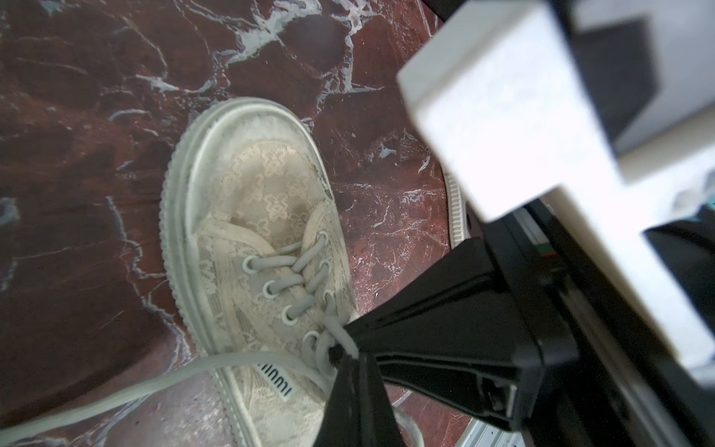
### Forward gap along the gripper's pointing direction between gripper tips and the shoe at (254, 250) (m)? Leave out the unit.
0.045

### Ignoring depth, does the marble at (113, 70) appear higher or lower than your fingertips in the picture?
higher

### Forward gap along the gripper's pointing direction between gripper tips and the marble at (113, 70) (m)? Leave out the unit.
0.097

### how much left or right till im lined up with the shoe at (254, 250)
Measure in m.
left 0.052

